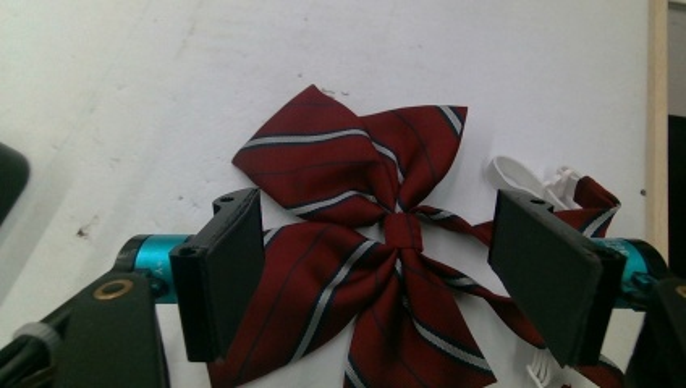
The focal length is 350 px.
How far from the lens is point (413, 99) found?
0.626 feet

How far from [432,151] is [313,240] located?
0.068 m

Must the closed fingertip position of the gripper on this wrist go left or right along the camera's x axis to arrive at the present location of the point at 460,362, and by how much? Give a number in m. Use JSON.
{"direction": "right", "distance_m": 0.034}

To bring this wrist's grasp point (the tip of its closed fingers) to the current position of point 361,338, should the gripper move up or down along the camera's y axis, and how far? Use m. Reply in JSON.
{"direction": "down", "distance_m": 0.052}

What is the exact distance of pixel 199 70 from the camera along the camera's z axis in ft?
0.681

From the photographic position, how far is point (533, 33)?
201 mm

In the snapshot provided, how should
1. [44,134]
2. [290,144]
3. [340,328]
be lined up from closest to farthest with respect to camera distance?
[340,328], [290,144], [44,134]

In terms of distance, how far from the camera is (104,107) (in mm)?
203

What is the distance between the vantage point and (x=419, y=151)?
0.163 metres

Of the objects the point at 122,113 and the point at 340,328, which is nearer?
the point at 340,328

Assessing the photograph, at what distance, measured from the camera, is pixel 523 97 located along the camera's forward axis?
7.33 inches

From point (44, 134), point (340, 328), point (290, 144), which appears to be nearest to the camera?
point (340, 328)

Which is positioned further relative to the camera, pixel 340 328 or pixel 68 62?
pixel 68 62

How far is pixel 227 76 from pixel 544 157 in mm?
178

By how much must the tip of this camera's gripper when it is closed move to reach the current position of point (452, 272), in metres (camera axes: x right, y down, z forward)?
(0.035, 0.025, 0.030)

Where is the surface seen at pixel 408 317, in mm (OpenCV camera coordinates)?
(27, 52, 146)

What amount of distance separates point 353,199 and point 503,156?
7.5cm

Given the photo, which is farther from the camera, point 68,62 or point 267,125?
point 68,62

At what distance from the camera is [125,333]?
0.054m

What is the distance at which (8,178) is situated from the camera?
0.179m

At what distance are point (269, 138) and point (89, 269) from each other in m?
0.108

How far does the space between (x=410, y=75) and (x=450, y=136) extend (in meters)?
0.056

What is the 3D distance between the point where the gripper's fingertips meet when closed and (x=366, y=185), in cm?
5.3

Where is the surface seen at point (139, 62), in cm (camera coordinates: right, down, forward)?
(-12.4, -8.1, 21.3)

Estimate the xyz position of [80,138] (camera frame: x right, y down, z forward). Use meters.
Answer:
(-0.148, -0.032, 0.196)

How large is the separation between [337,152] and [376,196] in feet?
0.092

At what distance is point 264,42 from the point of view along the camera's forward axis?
8.33 inches
